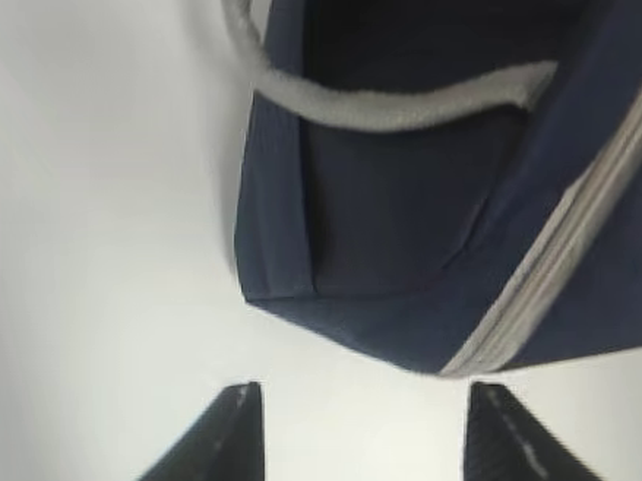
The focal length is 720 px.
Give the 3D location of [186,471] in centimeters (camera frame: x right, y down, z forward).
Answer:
(-1.6, 2.8, 8.9)

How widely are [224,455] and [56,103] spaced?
357mm

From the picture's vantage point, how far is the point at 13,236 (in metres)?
0.405

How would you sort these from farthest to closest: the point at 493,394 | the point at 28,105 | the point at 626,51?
the point at 28,105, the point at 626,51, the point at 493,394

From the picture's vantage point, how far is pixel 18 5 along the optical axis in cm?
40.4

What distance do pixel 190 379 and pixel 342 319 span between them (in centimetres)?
19.0

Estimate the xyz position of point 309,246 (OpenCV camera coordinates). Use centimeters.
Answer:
(-0.4, 0.2, 25.5)

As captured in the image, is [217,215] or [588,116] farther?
[217,215]

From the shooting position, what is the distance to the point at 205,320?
1.355ft

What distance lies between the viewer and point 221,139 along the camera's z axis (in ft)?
1.354

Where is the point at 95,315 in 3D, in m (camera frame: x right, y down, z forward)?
(-0.126, 0.042, 0.409)

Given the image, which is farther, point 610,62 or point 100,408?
point 100,408

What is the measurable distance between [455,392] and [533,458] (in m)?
0.343

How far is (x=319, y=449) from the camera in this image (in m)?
0.418

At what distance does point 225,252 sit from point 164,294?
42 millimetres

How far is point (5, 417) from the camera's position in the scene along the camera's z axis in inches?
15.97

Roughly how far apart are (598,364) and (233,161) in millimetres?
248

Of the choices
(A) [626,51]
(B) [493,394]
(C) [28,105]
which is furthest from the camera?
(C) [28,105]

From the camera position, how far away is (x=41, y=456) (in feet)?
1.336

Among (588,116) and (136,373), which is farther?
(136,373)

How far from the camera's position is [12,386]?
40.6cm

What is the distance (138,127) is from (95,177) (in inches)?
1.44

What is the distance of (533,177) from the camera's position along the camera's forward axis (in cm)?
18.8
